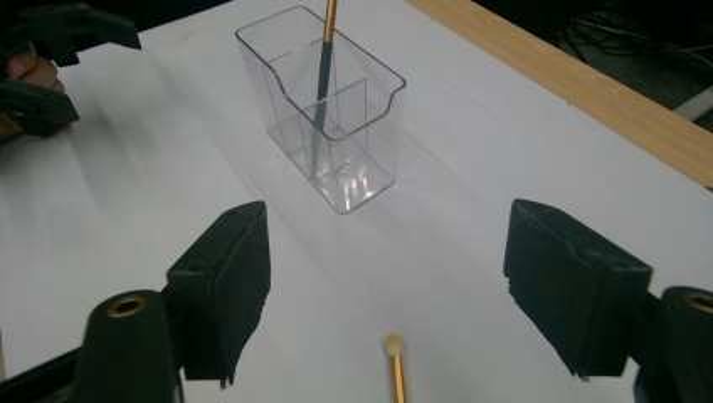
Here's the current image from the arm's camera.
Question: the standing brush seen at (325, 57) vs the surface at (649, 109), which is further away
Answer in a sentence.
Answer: Of the standing brush seen at (325, 57) and the surface at (649, 109), the camera is farther from the surface at (649, 109).

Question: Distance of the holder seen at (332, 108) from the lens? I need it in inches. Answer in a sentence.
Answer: In this image, the depth of the holder seen at (332, 108) is roughly 10.2 inches.

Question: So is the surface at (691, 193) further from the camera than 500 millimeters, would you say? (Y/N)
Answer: N

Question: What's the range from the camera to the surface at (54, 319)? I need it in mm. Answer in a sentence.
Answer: The camera is separated from the surface at (54, 319) by 254 millimeters.

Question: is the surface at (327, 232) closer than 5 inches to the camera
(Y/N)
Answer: N

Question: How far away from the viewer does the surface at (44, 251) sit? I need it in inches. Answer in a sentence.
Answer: In this image, the depth of the surface at (44, 251) is roughly 11.2 inches.

